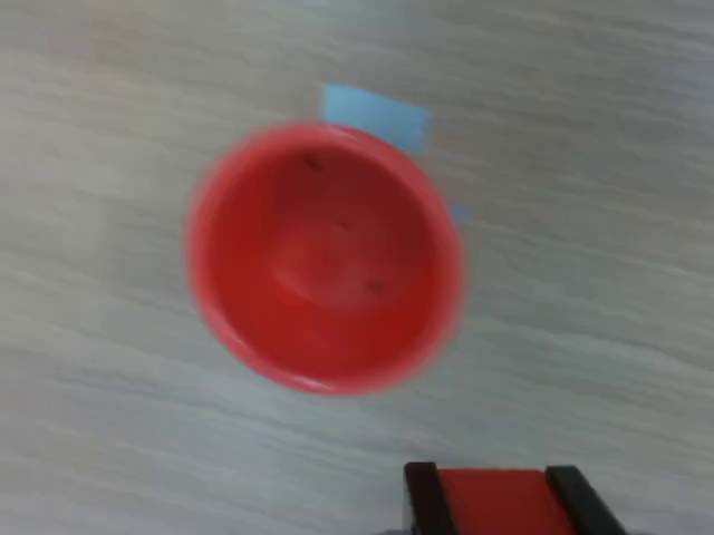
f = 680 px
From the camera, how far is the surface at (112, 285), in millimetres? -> Approximately 324 millimetres.
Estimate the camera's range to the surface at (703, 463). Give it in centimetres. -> The surface at (703, 463) sits about 32 centimetres away.
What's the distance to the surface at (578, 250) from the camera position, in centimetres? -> Approximately 29 centimetres.
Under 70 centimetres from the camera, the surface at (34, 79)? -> yes
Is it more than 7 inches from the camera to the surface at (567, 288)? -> yes
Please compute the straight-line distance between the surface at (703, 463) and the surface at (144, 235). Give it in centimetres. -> I get 28 centimetres.
